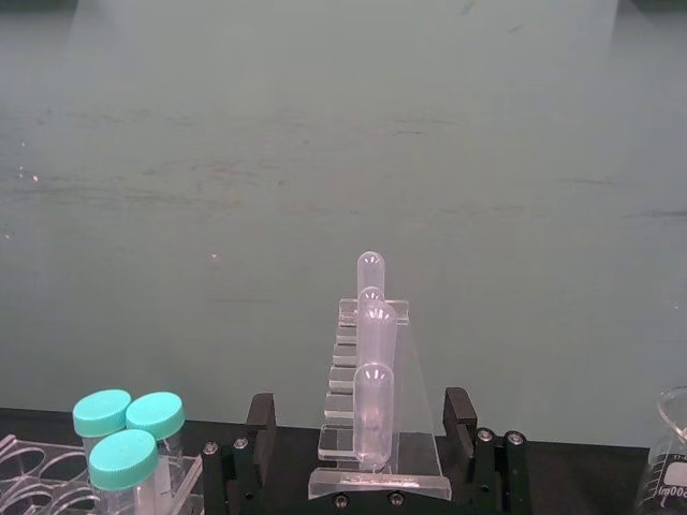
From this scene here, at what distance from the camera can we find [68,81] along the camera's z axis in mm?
693

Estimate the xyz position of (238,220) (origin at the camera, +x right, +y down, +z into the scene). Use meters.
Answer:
(-0.182, -0.068, 0.747)

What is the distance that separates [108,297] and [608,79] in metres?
0.936

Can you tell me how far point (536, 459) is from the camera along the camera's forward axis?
1.267 ft

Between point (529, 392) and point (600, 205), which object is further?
point (529, 392)

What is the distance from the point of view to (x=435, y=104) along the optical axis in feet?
2.141

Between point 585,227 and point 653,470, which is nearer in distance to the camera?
point 653,470

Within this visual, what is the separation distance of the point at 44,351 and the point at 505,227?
3.083 ft

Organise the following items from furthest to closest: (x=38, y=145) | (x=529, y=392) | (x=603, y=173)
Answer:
1. (x=529, y=392)
2. (x=38, y=145)
3. (x=603, y=173)

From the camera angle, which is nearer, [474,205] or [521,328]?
[474,205]

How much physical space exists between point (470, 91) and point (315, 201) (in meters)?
0.300

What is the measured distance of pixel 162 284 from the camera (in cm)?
80.1

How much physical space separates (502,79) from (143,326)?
2.562 ft

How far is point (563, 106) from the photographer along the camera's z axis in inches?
25.13

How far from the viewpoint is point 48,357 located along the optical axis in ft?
2.874

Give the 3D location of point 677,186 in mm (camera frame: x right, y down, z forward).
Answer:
(528, -114, 658)

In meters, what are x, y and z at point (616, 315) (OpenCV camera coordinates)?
(0.486, 0.101, 0.741)

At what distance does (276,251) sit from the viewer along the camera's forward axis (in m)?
0.760

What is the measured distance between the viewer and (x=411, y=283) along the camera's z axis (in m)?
0.758

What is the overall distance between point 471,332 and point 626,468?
407 millimetres

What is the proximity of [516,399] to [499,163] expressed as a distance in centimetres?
46.4

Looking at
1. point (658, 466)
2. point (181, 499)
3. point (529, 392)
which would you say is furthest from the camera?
point (529, 392)

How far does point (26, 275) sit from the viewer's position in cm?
81.5
